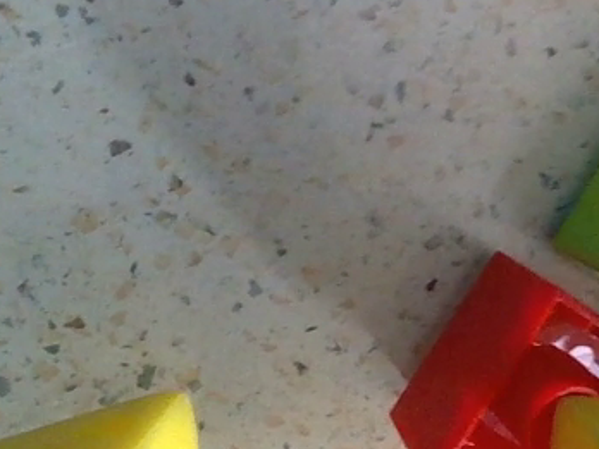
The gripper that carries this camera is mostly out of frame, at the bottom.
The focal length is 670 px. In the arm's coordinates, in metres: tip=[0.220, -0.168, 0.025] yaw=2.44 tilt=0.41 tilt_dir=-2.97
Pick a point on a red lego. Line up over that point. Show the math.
Red lego: at (522, 346)
Spot straight below the gripper: (345, 379)
Offset right in the picture ≈ 0.019 m
Offset up in the picture ≈ 0.013 m
Picture right, in the arm's axes = (cos(yaw), sin(yaw)) = (cos(2.44), sin(2.44)) = (-0.764, 0.645)
Picture up, in the arm's axes = (-sin(yaw), cos(yaw)) = (-0.645, -0.764)
Move = offset right × picture right + offset up × picture up = 0.019 × (-0.764, 0.645) + 0.013 × (-0.645, -0.764) = (-0.023, 0.002) m
Goal = tip + move = (0.220, -0.168) + (-0.023, 0.002) = (0.197, -0.166) m
Distance to move = √((-0.023)² + 0.002²) = 0.023 m
Lined up before moving (within 0.02 m)? 0.023 ≥ 0.02, so no
